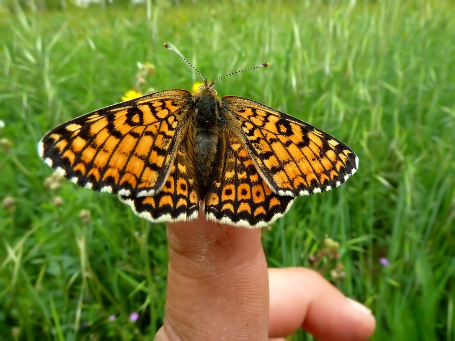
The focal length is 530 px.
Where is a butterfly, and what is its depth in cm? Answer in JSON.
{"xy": [199, 155], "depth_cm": 7.5}
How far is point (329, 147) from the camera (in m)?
0.075
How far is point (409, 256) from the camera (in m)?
0.091
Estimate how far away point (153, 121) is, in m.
0.075
